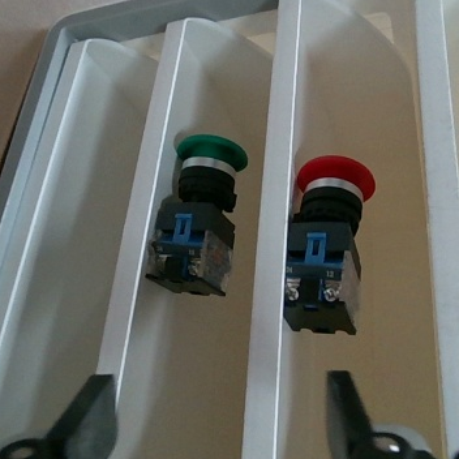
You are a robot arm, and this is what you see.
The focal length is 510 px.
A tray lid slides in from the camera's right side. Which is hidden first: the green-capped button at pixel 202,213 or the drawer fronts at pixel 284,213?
the drawer fronts

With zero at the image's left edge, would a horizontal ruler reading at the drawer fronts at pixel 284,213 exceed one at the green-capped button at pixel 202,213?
yes

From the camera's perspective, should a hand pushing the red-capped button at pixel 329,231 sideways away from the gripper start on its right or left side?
left

